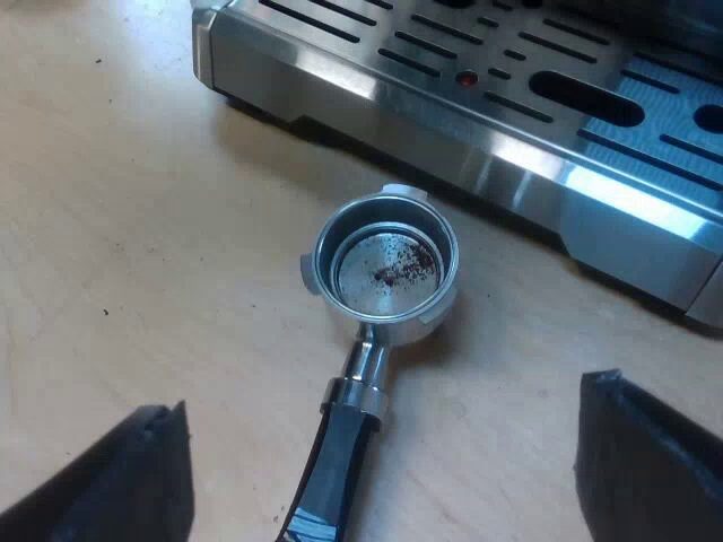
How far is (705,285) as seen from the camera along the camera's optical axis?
29.7cm

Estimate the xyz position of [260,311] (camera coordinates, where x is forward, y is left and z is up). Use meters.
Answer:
(0.342, 0.055, -0.014)

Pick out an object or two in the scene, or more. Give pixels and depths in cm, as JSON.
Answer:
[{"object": "tray", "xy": [485, 158], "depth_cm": 32.4}]

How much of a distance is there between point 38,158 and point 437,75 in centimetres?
23.6

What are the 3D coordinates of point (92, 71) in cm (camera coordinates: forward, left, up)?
(44.3, 17.8, 13.5)

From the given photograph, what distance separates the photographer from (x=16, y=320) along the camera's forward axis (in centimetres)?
34.6

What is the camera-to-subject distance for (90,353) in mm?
333

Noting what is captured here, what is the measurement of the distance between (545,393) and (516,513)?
0.182 feet

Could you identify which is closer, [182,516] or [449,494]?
[182,516]

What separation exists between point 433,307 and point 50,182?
25.1 cm

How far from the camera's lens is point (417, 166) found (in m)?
0.351

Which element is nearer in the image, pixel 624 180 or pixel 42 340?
pixel 624 180

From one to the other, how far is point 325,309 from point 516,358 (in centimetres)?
9.4

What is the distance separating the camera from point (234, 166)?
394 mm

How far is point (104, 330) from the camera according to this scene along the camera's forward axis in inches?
13.39

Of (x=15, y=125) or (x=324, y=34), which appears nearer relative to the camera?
(x=324, y=34)

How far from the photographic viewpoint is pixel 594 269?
345 mm

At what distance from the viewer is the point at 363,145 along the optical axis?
15.66 inches
